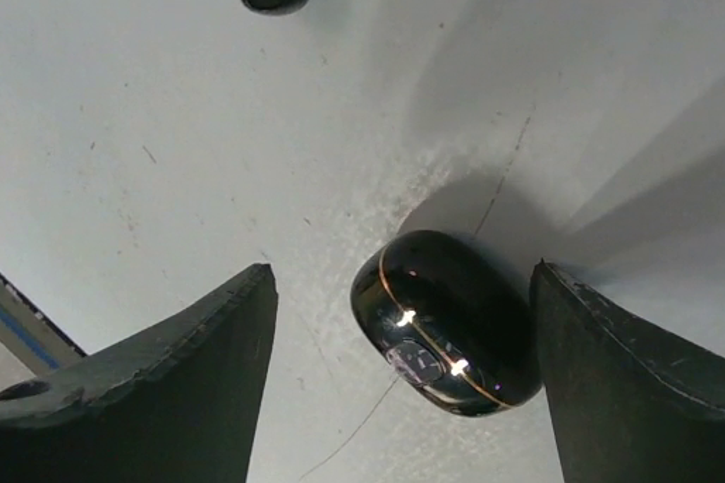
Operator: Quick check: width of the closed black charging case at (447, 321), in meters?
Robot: roughly 0.036 meters
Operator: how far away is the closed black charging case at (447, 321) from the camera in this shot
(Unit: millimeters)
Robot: roughly 144 millimeters
